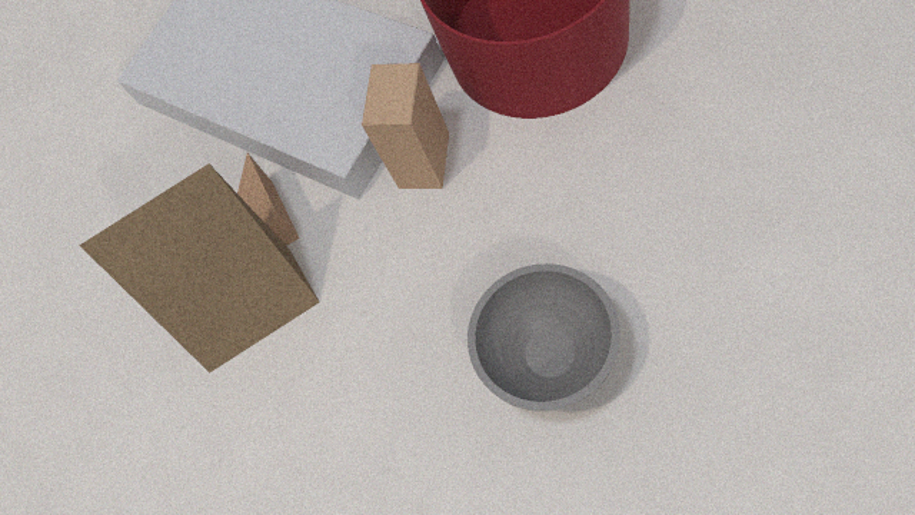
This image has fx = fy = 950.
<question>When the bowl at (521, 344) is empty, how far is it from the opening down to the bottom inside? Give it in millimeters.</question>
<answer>36</answer>
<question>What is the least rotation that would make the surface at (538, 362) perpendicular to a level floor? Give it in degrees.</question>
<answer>89</answer>
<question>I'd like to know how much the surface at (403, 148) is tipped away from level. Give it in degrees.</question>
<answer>90</answer>
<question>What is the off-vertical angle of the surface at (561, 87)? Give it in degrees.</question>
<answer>3</answer>
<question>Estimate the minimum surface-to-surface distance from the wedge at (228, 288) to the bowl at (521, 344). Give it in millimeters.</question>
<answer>119</answer>
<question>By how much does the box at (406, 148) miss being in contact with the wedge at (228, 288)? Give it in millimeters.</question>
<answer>85</answer>
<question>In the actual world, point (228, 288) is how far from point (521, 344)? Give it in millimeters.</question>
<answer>185</answer>
